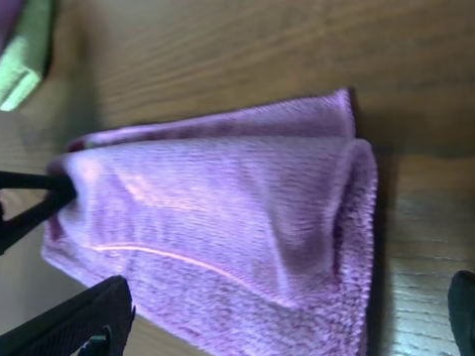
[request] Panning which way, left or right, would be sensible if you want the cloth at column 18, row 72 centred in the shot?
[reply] Left
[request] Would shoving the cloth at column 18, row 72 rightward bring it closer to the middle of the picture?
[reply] Yes
